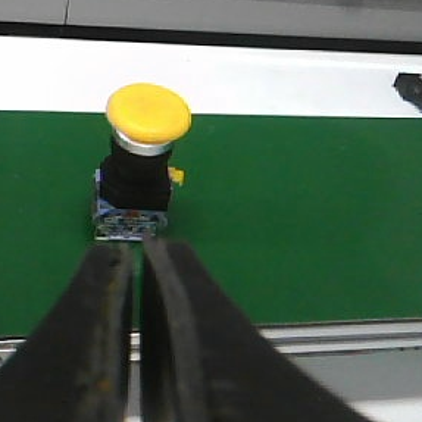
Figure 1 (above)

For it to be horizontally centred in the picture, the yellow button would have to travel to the right.
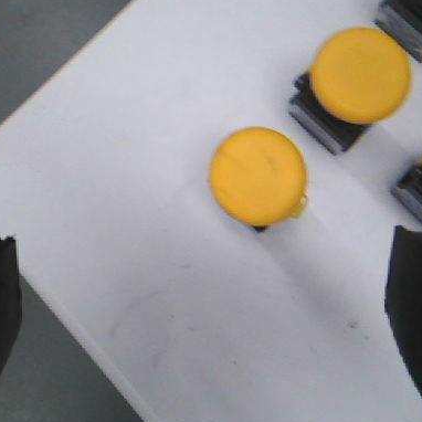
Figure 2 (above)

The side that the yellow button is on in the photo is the right.
